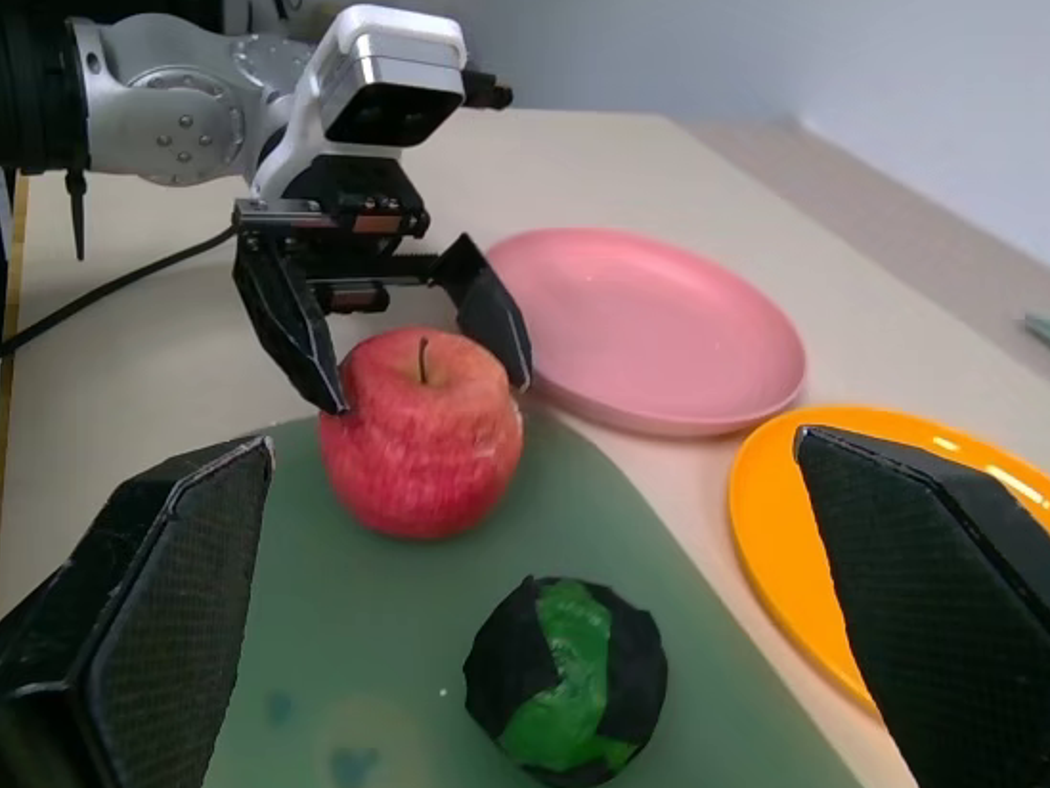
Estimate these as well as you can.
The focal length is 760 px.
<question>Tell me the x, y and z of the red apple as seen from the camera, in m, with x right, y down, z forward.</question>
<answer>(-0.014, 0.016, 0.256)</answer>
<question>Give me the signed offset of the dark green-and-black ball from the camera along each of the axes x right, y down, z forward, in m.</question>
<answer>(0.028, 0.070, 0.209)</answer>
